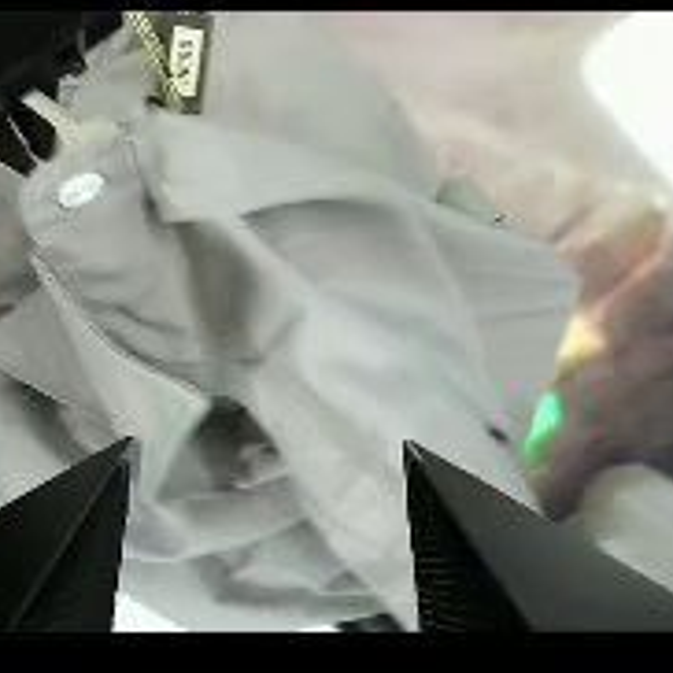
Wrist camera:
In the real scene, the spot at pixel (637,75) and the spot at pixel (545,416) are separated by 19.4 cm, point to point.
The distance from the camera to the spot at pixel (545,416) is 50.1 cm.
Relative to the camera, the spot at pixel (637,75) sits at a depth of 48.6 cm.
The range from the camera to the spot at pixel (608,519) is 48.3 cm.
Along the camera's viewing axis, the spot at pixel (467,112) is 49.2 cm out.
The depth at the spot at pixel (660,445) is 49.9 cm.
From where the picture was taken, the spot at pixel (645,371) is about 49.7 cm away.
The distance from the camera to the spot at pixel (286,123) is 47.5 cm.
